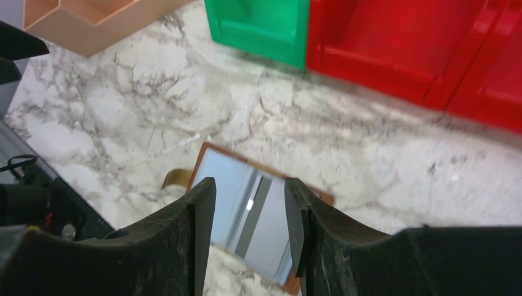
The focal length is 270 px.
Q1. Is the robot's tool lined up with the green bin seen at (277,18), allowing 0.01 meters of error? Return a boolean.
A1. False

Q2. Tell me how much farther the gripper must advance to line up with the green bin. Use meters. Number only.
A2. 0.231

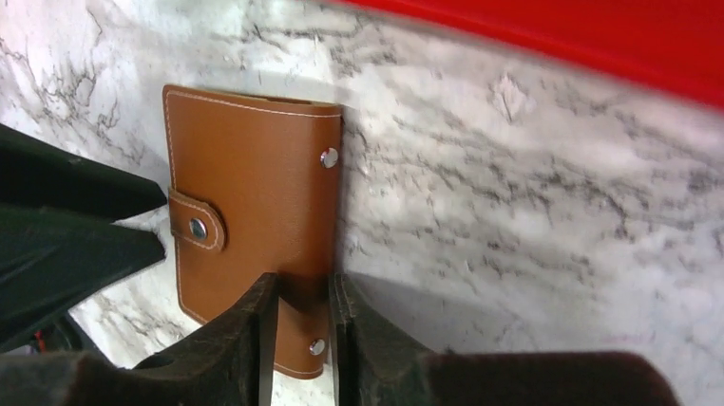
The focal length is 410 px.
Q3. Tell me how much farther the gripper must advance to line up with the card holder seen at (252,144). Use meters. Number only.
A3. 0.029

